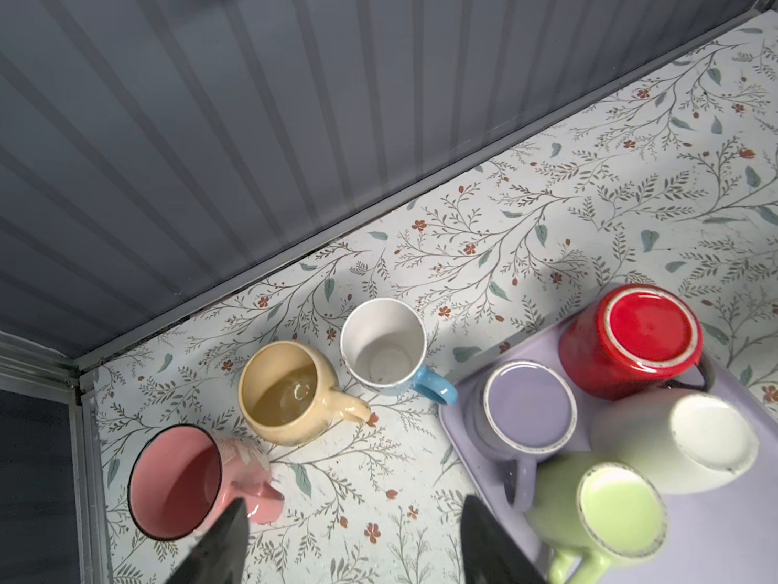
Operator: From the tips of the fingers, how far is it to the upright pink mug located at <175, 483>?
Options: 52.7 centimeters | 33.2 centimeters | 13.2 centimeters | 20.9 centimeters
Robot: 33.2 centimeters
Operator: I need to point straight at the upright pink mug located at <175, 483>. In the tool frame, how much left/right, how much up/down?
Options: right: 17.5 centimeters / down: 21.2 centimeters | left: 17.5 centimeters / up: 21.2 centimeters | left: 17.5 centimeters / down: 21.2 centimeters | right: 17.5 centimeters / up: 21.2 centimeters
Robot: left: 17.5 centimeters / down: 21.2 centimeters
